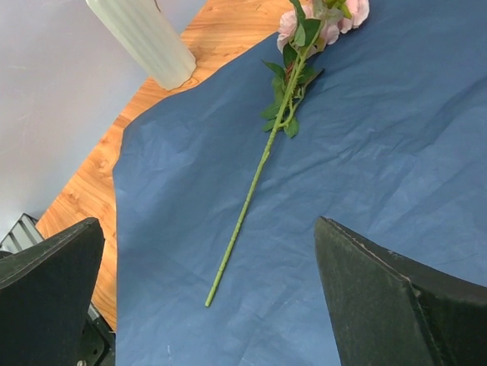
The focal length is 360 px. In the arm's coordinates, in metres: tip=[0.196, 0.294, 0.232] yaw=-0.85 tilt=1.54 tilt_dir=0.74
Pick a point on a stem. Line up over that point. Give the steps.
Stem: pixel (292, 84)
Spot straight below the gripper: (341, 340)
Offset right in the picture ≈ 0.011 m (measured in the arm's xy plane; from this camera angle, the point appears left of the landing spot)
Offset up in the picture ≈ 0.298 m
Picture right, in the arm's axes = (cos(yaw), sin(yaw)) = (cos(-0.85), sin(-0.85)) = (0.660, -0.751)
Picture up, in the arm's axes = (-sin(yaw), cos(yaw)) = (0.751, 0.660)
Move = offset right × picture right + offset up × picture up = 0.011 × (0.660, -0.751) + 0.298 × (0.751, 0.660) = (0.231, 0.188) m
New position = tip + move = (0.196, 0.294) + (0.231, 0.188) = (0.427, 0.482) m
Length of the move = √(0.231² + 0.188²) = 0.298 m
Lined up to begin with (within 0.02 m)? 0.298 ≥ 0.02, so no
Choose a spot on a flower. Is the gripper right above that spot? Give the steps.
Flower: pixel (358, 1)
Spot straight below the gripper: (341, 340)
Offset right in the picture ≈ 0.117 m
Offset up in the picture ≈ 0.379 m
Picture right, in the arm's axes = (cos(yaw), sin(yaw)) = (cos(-0.85), sin(-0.85)) = (0.660, -0.751)
Picture up, in the arm's axes = (-sin(yaw), cos(yaw)) = (0.751, 0.660)
Move = offset right × picture right + offset up × picture up = 0.117 × (0.660, -0.751) + 0.379 × (0.751, 0.660) = (0.362, 0.162) m
New position = tip + move = (0.196, 0.294) + (0.362, 0.162) = (0.558, 0.456) m
Length of the move = √(0.362² + 0.162²) = 0.397 m
Lined up (within 0.02 m)? 0.397 ≥ 0.02, so no
